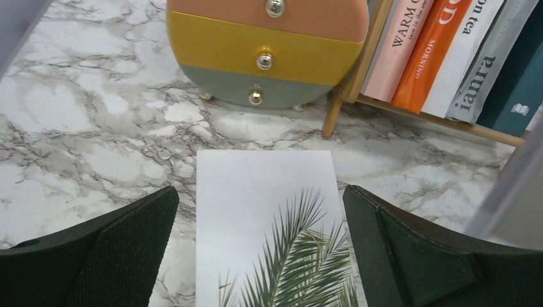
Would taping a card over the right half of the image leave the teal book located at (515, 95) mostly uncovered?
no

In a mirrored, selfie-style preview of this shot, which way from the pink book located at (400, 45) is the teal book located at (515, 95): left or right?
left

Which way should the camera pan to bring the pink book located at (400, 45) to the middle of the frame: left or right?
right

